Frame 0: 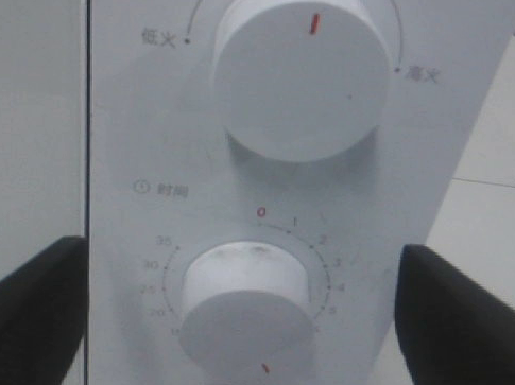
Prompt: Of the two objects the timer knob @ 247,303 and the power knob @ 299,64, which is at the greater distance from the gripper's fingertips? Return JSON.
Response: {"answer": "power knob"}

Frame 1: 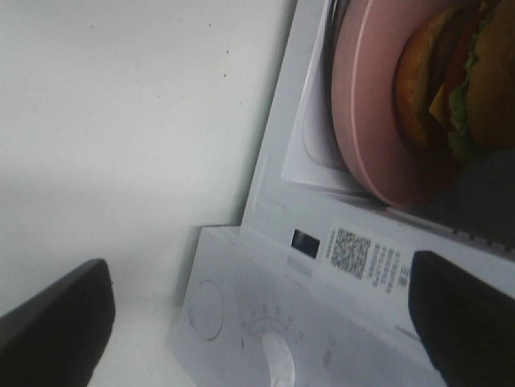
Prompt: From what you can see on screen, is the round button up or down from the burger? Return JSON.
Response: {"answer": "down"}

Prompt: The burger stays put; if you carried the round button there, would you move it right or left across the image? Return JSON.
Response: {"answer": "right"}

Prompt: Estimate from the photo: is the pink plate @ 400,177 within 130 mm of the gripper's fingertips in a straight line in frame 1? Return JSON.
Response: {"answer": false}

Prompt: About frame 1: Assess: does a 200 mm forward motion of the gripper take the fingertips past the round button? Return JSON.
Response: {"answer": true}

